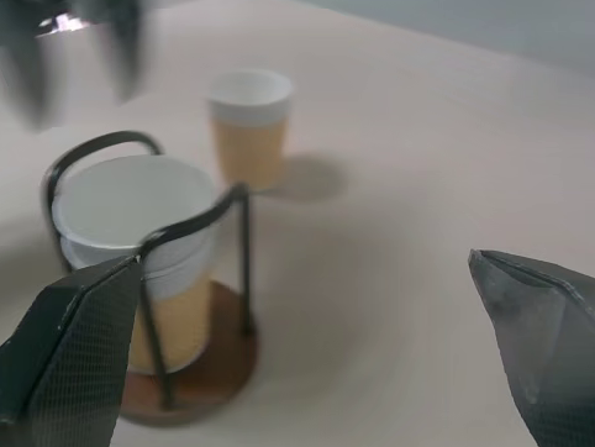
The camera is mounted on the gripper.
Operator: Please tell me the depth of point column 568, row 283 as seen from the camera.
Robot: Looks like 0.077 m.
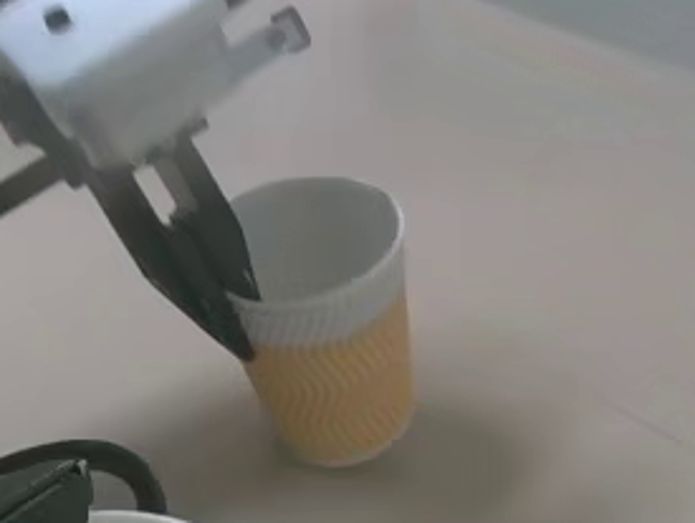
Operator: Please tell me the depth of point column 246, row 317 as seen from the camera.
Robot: Looks like 0.324 m.
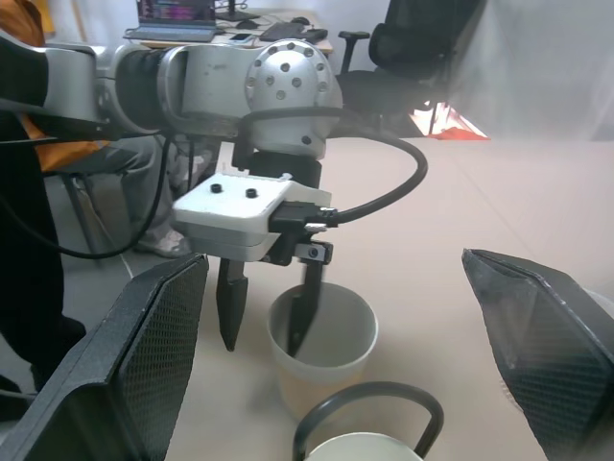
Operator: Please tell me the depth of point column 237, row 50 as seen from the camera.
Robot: Looks like 0.245 m.
